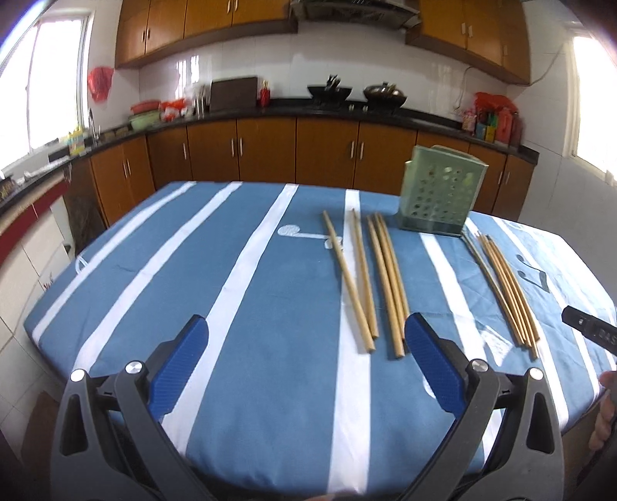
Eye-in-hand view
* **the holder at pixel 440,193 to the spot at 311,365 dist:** 320 mm
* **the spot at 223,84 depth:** 1534 mm
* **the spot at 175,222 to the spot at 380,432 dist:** 417 mm
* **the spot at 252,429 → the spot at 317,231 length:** 284 mm
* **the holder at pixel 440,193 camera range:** 332 mm
